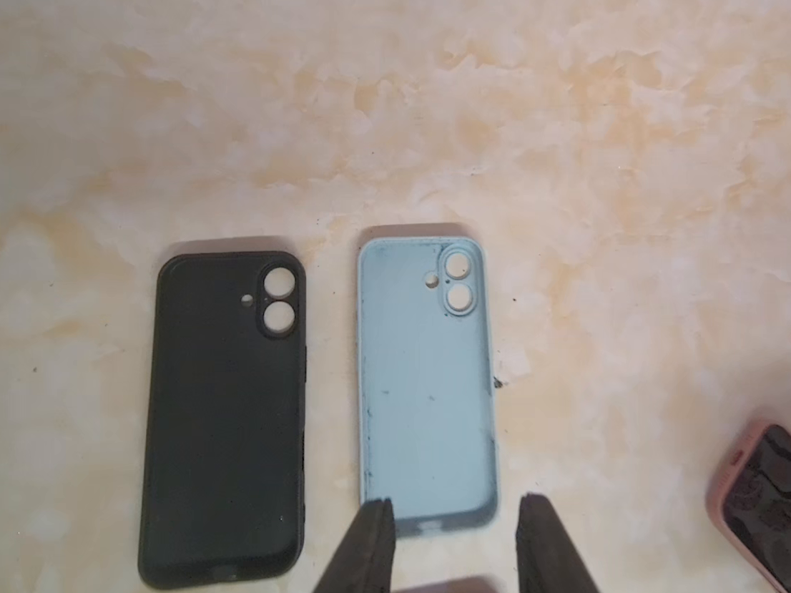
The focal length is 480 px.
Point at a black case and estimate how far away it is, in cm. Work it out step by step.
Position in the image: (222, 529)
Endpoints: (148, 419), (303, 421)
Apparent size = √((303 - 148)² + (421 - 419)²) = 155 px
True size ≈ 7.5 cm
Distance from the camera = focal length · true size / apparent size = 480 · 7.5 / 155 = 23.2 cm
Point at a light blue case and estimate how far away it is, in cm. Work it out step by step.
Position in the image: (426, 413)
Endpoints: (358, 387), (493, 384)
Apparent size = √((493 - 358)² + (387 - 384)²) = 135 px
True size ≈ 7.7 cm
Distance from the camera = focal length · true size / apparent size = 480 · 7.7 / 135 = 27.4 cm
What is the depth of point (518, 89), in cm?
33.0
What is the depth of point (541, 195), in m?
0.316
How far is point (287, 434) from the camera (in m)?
0.251
